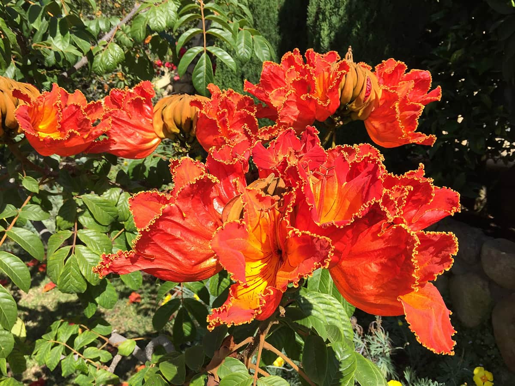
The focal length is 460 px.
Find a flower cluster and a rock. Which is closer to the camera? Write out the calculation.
Flower cluster: at (297, 206), depth: about 39.6 cm
Rock: at (470, 298), depth: about 139.3 cm
Comparison: 39.6 < 139.3
Answer: flower cluster
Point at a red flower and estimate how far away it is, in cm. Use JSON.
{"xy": [180, 222], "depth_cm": 38.8}
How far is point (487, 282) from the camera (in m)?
1.375
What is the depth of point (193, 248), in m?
0.396
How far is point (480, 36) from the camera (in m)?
1.280
